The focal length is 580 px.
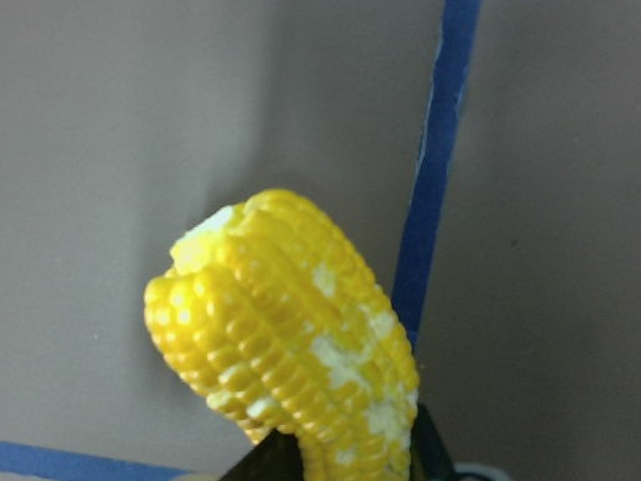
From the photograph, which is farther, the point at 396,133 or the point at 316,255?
the point at 396,133

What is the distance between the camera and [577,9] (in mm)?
168

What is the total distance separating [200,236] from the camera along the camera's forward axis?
0.14 metres

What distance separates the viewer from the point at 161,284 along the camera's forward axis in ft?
0.42

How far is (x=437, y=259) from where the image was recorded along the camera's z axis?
176mm

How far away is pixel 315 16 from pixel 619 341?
133mm

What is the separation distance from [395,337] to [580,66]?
9.8 cm

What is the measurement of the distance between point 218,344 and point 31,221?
3.35 inches

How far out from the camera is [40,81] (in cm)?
16.6

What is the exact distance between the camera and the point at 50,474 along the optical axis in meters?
0.18

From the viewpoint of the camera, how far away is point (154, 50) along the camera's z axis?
0.543 feet

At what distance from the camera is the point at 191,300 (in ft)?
0.40

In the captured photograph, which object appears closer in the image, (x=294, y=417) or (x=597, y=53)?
(x=294, y=417)

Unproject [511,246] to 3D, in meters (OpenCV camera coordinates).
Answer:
(0.057, 0.002, 0.176)

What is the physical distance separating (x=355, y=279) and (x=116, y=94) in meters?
0.09

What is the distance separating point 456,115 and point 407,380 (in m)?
0.08

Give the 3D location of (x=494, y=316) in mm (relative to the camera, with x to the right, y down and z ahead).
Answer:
(53, 23, 178)

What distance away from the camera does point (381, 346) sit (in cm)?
13.9

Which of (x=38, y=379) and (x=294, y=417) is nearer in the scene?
(x=294, y=417)

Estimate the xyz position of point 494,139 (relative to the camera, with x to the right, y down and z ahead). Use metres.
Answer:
(0.051, -0.030, 0.172)

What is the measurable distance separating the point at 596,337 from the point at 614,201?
0.04 metres
